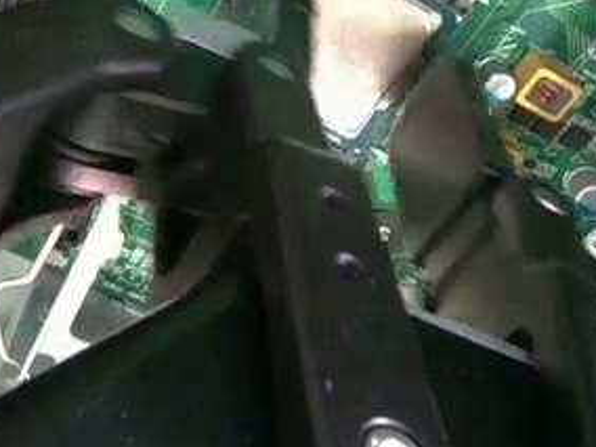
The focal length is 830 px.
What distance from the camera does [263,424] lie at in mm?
72

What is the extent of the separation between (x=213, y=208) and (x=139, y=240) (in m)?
0.102

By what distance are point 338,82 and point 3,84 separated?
89mm

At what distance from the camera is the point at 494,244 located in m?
0.116

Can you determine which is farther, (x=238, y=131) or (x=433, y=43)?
(x=433, y=43)

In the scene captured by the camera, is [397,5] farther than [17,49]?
Yes

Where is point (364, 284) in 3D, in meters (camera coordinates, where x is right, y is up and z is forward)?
(0.006, -0.006, 0.083)

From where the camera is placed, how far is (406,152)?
0.149m

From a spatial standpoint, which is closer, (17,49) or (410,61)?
(17,49)

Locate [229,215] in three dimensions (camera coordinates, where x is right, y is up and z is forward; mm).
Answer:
(-8, 1, 95)

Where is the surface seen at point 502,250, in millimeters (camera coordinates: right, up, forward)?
(28, -3, 113)

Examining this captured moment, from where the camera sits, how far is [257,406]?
0.240 ft

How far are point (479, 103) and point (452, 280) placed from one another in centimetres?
3.3

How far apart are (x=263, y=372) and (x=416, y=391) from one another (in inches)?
0.53

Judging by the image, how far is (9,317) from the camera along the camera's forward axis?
18.3 cm

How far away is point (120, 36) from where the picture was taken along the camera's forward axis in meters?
0.101

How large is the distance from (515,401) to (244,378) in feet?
0.101

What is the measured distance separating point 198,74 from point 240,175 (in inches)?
0.84

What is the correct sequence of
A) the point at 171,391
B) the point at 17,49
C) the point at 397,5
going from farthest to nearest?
the point at 397,5, the point at 17,49, the point at 171,391

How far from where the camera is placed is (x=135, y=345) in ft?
0.240

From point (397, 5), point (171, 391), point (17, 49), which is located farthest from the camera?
point (397, 5)

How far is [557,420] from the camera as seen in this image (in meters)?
0.086

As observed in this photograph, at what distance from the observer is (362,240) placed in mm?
88
